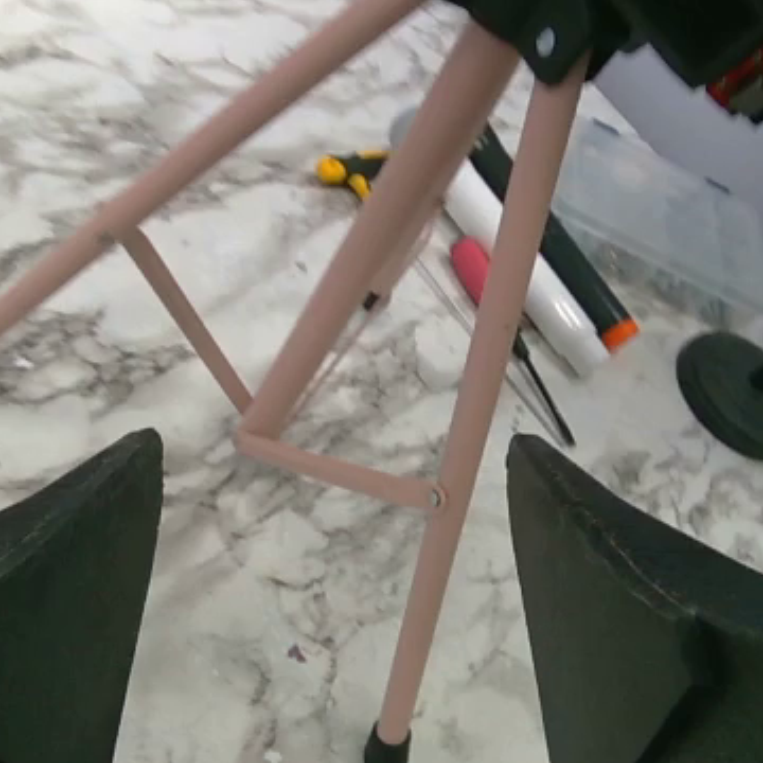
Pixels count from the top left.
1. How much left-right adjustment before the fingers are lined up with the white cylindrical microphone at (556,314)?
13.4 centimeters right
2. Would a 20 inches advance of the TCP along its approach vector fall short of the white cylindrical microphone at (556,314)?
No
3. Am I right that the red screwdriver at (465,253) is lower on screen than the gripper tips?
No
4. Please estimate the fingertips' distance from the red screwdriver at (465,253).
44.6 centimeters
